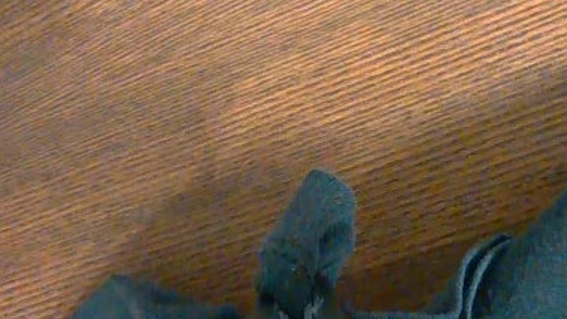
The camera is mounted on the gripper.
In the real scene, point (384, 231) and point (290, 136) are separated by 4 centimeters, point to point.
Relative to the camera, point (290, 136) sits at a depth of 15 centimeters.
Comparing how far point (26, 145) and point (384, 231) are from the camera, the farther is point (26, 145).
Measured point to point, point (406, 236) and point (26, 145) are 14 centimeters apart.
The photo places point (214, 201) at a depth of 16 centimeters.
